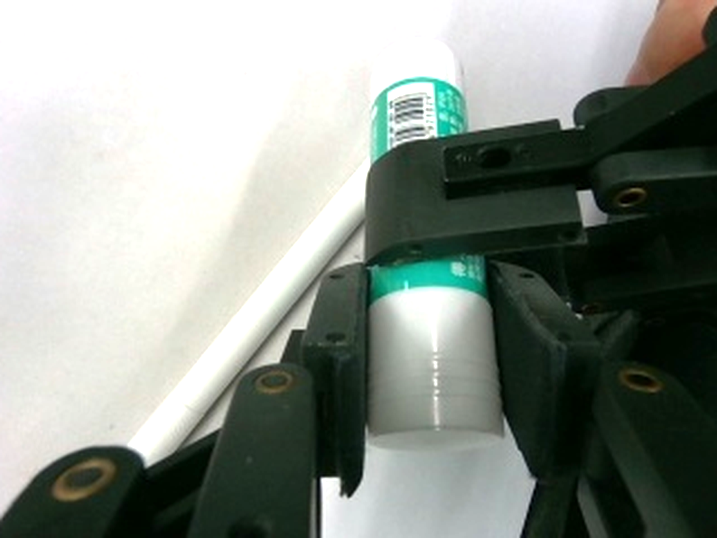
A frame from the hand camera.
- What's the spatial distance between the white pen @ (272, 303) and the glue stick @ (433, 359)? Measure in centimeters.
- 9.7 cm.
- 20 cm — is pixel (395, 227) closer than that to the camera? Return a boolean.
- True
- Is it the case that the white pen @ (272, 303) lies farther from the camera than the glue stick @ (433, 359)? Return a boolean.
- True
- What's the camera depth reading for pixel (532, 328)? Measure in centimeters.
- 6.9 cm.
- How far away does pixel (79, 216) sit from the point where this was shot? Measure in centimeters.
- 17.1 cm.
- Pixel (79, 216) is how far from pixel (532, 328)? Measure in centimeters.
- 16.0 cm.
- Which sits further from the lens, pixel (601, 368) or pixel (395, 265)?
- Pixel (395, 265).
